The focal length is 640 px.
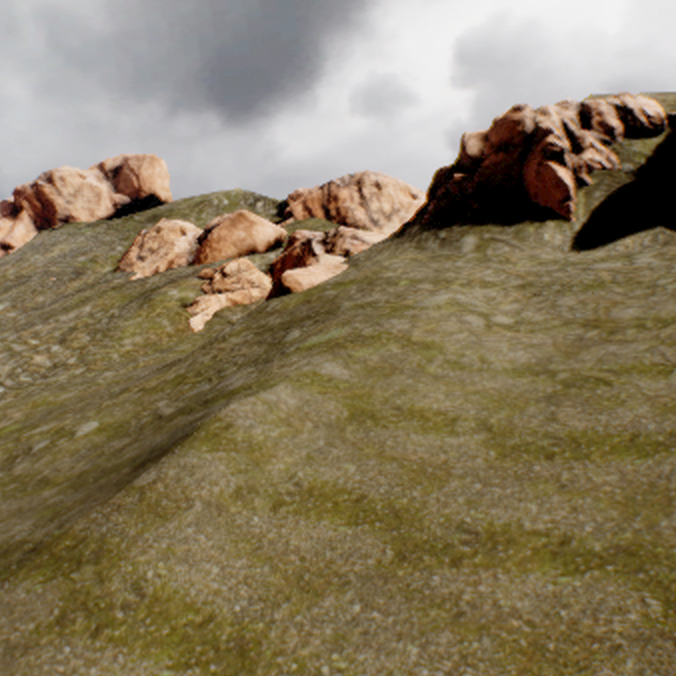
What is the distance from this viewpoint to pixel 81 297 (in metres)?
61.5

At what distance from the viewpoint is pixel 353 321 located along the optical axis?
19298mm

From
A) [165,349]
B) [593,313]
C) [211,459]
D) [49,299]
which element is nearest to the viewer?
[211,459]

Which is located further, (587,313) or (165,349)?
(165,349)

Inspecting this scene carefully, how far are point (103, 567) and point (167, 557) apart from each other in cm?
89

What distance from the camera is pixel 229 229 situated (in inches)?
2438

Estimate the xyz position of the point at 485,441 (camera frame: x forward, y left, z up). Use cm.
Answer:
(1160, -243, -169)

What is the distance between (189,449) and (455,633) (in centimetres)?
608

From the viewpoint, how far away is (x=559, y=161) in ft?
88.8

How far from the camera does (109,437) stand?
1854cm

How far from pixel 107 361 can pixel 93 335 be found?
6798 millimetres

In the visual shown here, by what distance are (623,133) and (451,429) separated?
73.6ft

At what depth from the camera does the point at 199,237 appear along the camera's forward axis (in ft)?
226

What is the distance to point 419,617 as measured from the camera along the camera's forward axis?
7288mm

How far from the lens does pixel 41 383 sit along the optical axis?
3651 cm

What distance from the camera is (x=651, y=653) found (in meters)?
6.13

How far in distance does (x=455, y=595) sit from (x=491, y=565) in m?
0.69

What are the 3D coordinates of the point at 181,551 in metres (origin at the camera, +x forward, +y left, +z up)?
(9.07, 2.23, -2.91)

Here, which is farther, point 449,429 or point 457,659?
point 449,429

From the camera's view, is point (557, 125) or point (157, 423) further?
point (557, 125)

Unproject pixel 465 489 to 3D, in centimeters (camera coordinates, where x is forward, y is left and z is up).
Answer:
(1003, -180, -216)

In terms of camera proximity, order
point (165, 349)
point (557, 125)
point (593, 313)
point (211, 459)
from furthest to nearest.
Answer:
point (165, 349), point (557, 125), point (593, 313), point (211, 459)

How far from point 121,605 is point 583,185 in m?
25.1
